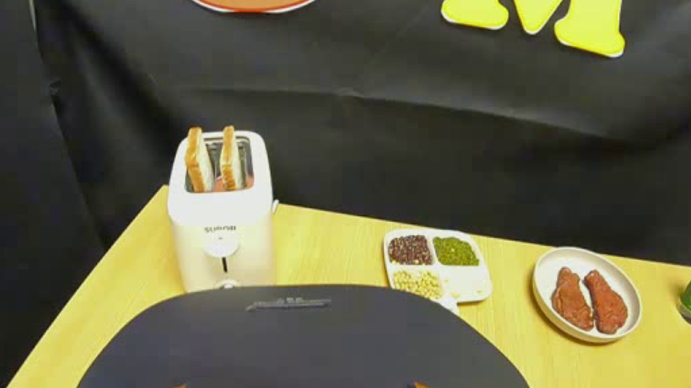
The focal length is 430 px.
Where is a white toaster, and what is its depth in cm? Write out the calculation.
Pixel: (221, 212)
Edges: (169, 214), (274, 205)
Apparent span = sqrt((274 - 169)^2 + (214 - 205)^2) = 105 px
Physical span ≈ 10.7 cm
Distance = focal length * physical span / apparent span = 430 * 10.7 / 105 = 43.8 cm
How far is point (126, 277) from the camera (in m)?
0.52
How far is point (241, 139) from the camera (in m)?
0.55
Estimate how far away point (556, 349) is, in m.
0.46
